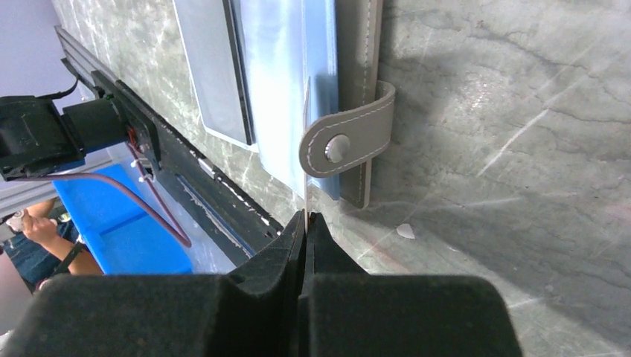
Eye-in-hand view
checking depth order, the spot at (x=373, y=335) or the spot at (x=109, y=25) nearer the camera?
It's the spot at (x=373, y=335).

is the spot at (x=535, y=312) closer than 200 millimeters to the camera
Yes

What depth does the camera see the spot at (x=107, y=251) at, in millimeters?
The spot at (x=107, y=251) sits about 524 millimeters away.

How far is the spot at (x=610, y=284) from me, looking through this camera, in millimeters?
It's 100 millimeters away.

Guess how far the spot at (x=526, y=332) is from the lens. Give it in millimeters.
Somewhere near 129 millimeters.

How far does the spot at (x=610, y=284) sit from the spot at (x=373, y=335), in millimeters?
I'd say 112 millimeters.

what is distance of the spot at (x=120, y=206) to the camera
Give it in millimeters.
The spot at (x=120, y=206) sits about 578 millimeters away.

